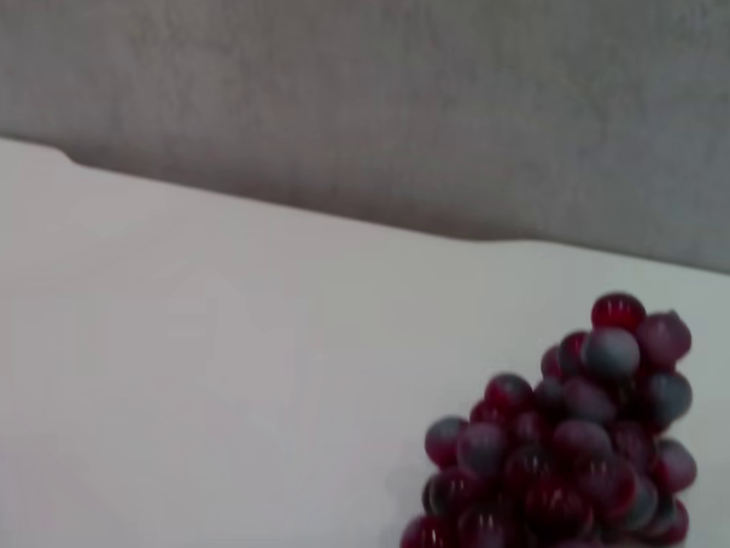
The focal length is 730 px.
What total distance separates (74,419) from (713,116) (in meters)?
0.37

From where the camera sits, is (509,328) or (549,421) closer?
(549,421)

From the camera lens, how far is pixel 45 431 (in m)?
0.30

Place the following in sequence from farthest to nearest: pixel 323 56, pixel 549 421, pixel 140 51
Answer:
1. pixel 140 51
2. pixel 323 56
3. pixel 549 421

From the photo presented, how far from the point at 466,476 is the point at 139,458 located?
13.8 cm

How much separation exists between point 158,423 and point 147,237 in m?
0.19

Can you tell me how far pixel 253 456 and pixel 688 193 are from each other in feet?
1.02

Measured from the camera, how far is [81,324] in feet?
1.24

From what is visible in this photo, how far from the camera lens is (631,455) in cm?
22.9

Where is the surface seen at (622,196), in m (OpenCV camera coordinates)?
(0.162, -0.049, 0.463)

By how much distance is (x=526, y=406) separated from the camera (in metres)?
0.26

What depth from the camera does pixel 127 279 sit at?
42.3 centimetres

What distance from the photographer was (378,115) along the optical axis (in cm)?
50.5

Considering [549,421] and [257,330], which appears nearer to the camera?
[549,421]

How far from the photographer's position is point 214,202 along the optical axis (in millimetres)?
534

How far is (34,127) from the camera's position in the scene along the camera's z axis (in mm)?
659

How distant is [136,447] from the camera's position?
296mm

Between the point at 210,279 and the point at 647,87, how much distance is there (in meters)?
0.28

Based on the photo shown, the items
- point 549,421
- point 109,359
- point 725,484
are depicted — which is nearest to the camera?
point 549,421

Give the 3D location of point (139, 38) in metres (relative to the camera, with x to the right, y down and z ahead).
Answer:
(-0.171, -0.179, 0.561)

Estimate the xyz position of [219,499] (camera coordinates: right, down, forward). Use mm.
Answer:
(-54, 83, 271)

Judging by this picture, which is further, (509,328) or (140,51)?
(140,51)

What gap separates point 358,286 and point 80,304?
0.15m
